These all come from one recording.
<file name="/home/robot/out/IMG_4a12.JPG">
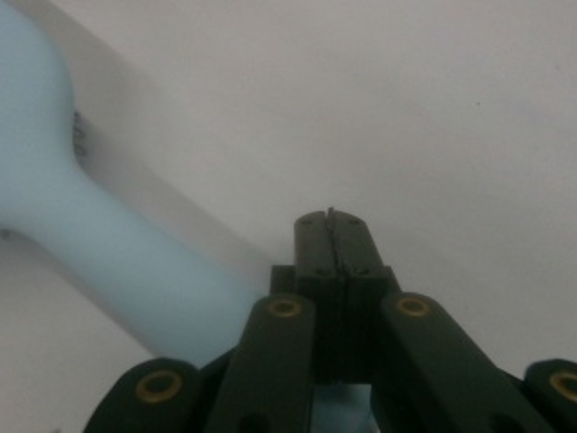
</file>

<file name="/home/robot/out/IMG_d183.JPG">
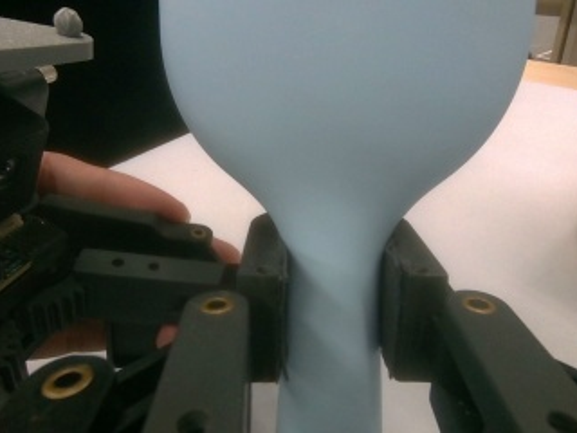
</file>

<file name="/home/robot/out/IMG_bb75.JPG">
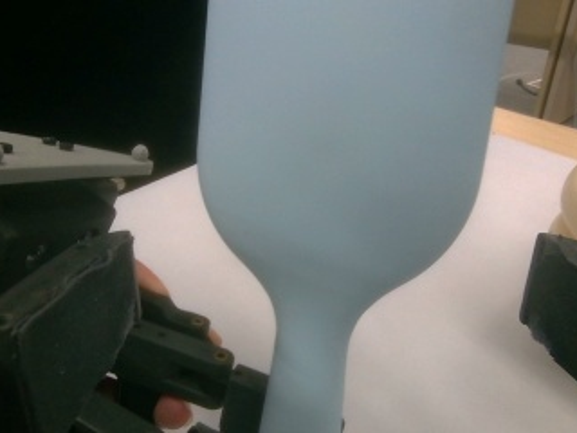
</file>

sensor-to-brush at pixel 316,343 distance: 107 mm.
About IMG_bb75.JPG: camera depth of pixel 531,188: 340 mm.
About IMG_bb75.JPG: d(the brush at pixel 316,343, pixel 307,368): 8 mm.
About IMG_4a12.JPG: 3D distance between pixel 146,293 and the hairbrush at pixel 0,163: 51 mm.
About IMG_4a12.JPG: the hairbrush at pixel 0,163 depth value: 100 mm.
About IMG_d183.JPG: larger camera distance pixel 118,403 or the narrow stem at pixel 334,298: The narrow stem at pixel 334,298.
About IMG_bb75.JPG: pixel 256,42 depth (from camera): 85 mm.
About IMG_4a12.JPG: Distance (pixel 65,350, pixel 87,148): 69 mm.
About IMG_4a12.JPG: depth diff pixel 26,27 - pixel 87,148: -31 mm.
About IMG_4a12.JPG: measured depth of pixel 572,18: 171 mm.
